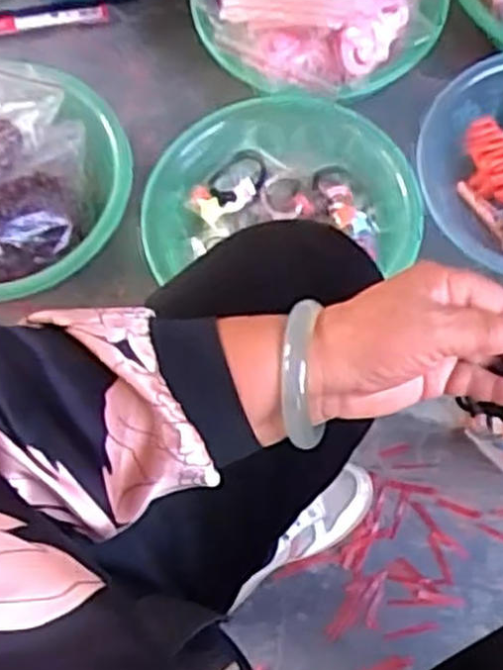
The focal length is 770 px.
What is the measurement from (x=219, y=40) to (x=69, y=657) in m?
0.659

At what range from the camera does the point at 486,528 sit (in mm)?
802

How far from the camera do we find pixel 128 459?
38.9cm

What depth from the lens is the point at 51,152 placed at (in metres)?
0.824

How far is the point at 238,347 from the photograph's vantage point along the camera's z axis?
0.410m

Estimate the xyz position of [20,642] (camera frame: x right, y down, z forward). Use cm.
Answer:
(-7.4, 10.0, 24.8)

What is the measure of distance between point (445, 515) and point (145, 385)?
0.549m

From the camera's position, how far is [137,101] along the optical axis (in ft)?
3.066

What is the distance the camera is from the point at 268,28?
775 mm

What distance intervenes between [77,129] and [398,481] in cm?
47.6

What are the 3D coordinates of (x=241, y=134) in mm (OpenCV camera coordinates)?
(-4, -178, 779)

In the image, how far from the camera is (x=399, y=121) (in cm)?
80.8

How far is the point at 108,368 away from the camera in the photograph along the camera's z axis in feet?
1.259

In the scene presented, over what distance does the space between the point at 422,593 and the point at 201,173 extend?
47.5 centimetres

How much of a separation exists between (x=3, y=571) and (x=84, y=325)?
14.8 centimetres

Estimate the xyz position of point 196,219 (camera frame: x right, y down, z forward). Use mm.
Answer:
(-45, -99, 763)

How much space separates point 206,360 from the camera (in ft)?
1.368
